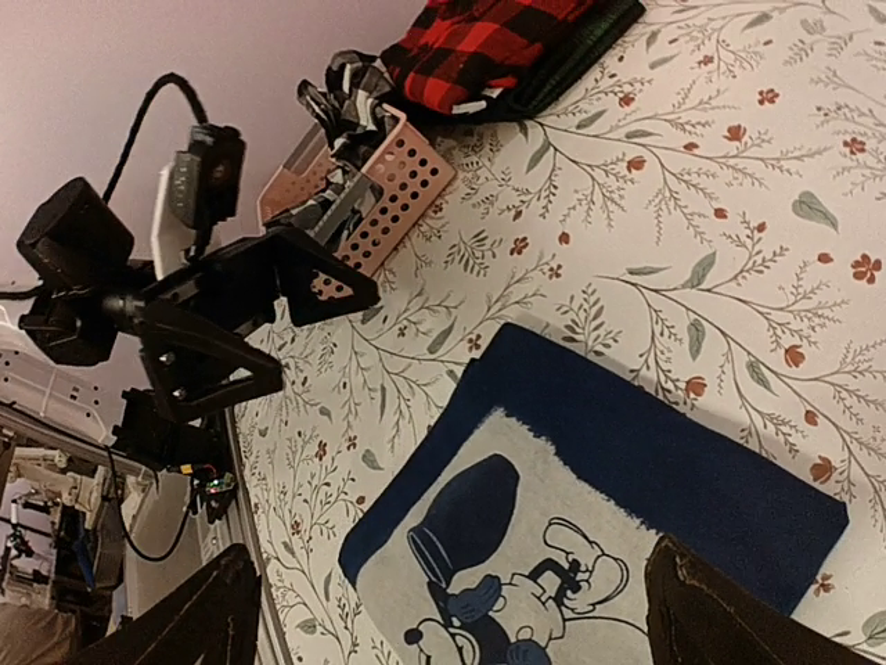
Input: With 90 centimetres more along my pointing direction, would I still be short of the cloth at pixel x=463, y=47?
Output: no
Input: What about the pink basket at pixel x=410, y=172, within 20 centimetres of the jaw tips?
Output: no
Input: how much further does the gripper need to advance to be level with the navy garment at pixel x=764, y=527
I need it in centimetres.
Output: 4.1
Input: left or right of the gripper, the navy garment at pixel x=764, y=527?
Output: right
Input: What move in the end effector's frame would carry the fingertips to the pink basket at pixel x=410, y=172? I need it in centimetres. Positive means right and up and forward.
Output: -3.2, 4.0, 38.2
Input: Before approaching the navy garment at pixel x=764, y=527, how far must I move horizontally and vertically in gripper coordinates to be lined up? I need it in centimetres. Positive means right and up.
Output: 13.1, -5.2
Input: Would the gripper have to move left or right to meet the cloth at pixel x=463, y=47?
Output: right
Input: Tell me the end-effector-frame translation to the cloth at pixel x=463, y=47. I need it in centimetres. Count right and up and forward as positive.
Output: 1.7, 16.0, 39.6
